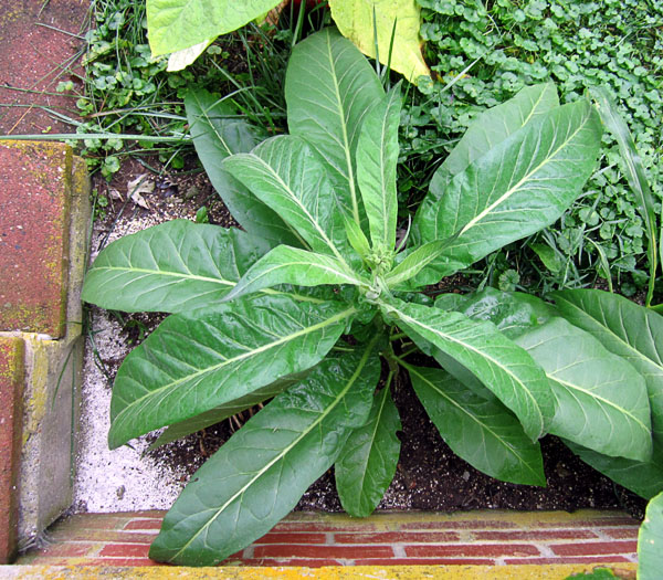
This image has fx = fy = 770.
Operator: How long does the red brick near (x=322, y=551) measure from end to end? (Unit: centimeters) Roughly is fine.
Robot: 19
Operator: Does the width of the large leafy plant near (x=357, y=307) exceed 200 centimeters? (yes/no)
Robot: no
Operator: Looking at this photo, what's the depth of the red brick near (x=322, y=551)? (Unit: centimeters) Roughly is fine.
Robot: 107
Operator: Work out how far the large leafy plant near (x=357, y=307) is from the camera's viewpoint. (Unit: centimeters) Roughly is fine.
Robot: 104
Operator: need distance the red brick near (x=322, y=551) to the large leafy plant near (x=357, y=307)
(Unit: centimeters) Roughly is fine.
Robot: 34
